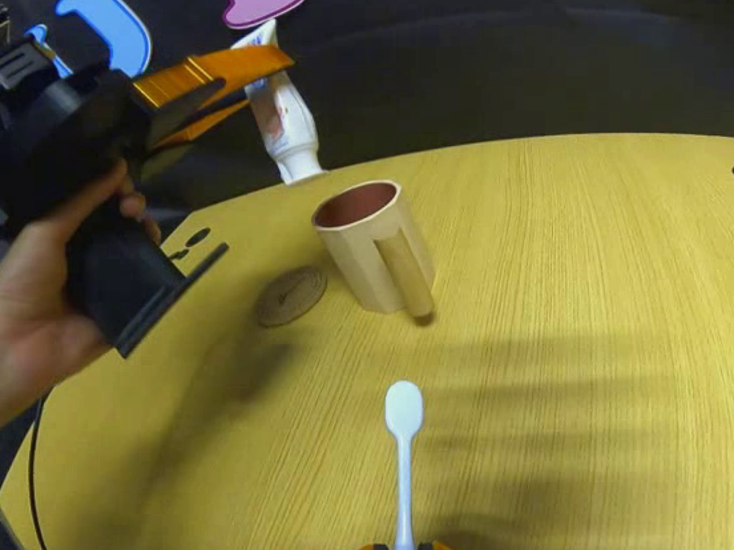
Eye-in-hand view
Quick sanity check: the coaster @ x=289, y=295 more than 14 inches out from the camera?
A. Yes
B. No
A. Yes
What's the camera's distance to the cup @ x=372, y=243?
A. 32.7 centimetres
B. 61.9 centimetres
A. 32.7 centimetres
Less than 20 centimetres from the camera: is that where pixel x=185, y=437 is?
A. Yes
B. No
B. No
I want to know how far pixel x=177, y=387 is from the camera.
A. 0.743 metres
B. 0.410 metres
B. 0.410 metres
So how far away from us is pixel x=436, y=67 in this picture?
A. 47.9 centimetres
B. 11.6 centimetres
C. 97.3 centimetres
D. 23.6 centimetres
A. 47.9 centimetres
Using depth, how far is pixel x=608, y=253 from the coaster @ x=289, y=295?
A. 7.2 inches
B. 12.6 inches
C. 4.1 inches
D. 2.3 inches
B. 12.6 inches
